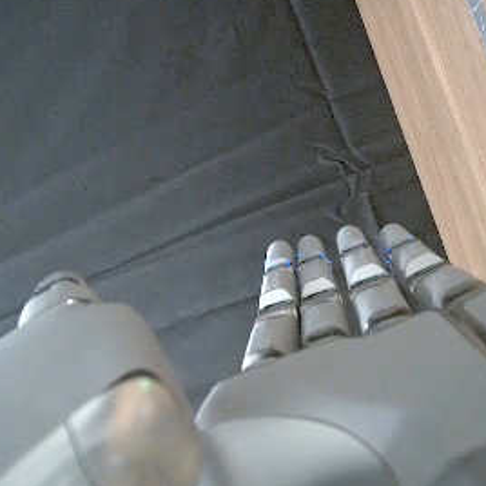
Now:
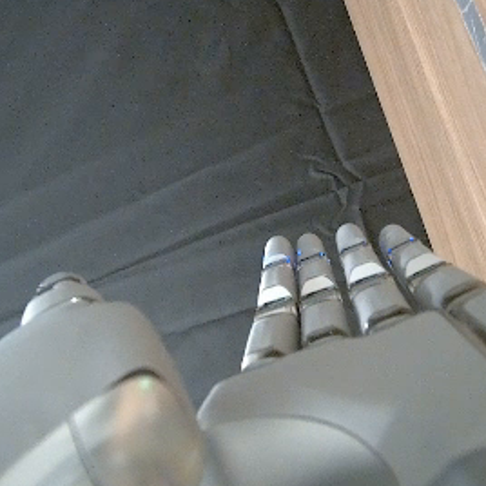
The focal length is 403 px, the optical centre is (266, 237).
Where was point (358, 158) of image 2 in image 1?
[365, 145]
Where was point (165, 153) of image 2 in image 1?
[176, 143]
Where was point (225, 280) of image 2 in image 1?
[237, 266]
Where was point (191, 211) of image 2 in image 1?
[203, 199]
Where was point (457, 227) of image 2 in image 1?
[465, 214]
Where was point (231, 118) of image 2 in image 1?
[240, 107]
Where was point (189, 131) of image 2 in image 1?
[199, 121]
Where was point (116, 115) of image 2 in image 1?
[127, 105]
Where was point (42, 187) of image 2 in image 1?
[57, 178]
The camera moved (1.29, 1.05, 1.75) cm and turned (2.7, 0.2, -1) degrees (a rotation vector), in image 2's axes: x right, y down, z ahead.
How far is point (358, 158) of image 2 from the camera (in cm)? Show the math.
Same point in image 1: (365, 145)
Lens distortion: small, but non-square pixels can throw off triangulation
Depth by eye ~ 54.4 cm
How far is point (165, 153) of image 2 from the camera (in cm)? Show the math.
Same point in image 1: (176, 143)
Lens distortion: small, but non-square pixels can throw off triangulation
Depth by eye ~ 59.8 cm
